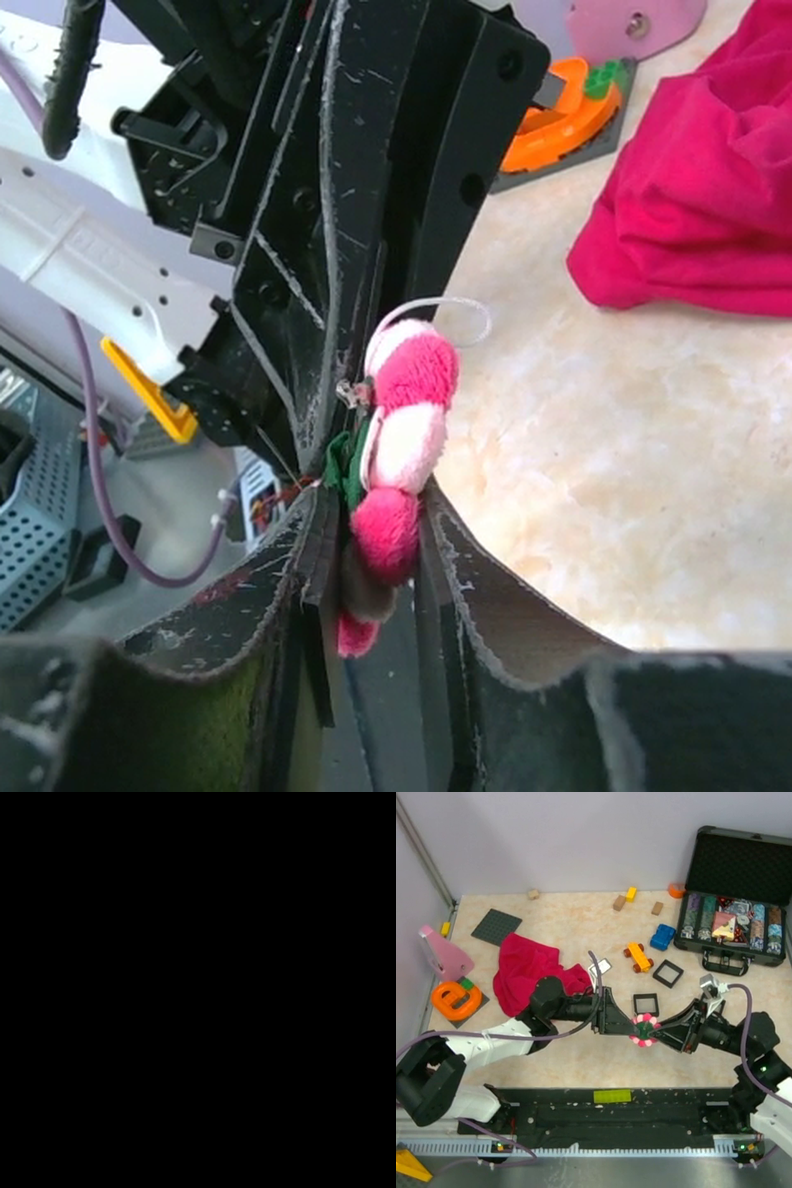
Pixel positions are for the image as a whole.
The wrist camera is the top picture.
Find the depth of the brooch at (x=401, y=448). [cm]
12.5 cm
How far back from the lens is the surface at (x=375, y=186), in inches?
6.9 in
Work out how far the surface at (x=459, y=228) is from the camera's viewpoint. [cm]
18.6 cm
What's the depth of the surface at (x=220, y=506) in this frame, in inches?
25.4 in
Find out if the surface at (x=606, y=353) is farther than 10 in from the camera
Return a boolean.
true
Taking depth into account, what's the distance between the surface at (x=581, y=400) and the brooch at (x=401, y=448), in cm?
35.4 cm
